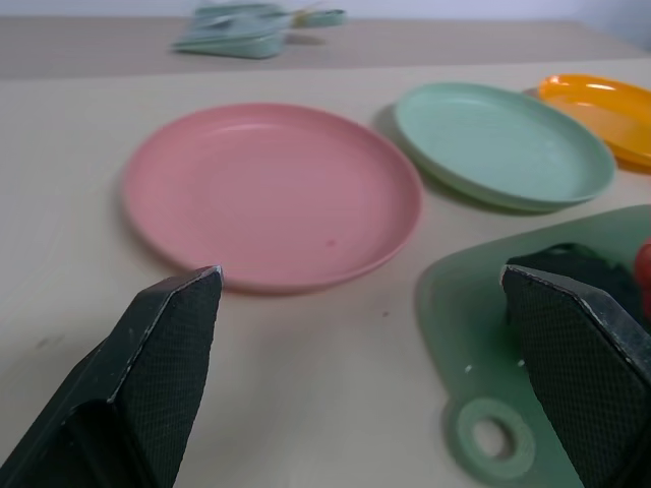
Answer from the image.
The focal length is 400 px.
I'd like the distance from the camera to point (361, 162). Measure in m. Estimated at 0.316 m.
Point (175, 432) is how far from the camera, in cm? Close to 7.2 cm.
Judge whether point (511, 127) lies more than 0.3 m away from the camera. Yep
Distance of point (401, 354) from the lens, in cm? Roughly 20.7 cm.
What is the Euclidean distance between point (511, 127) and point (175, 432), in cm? That's roughly 42.0 cm.
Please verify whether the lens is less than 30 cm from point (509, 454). Yep
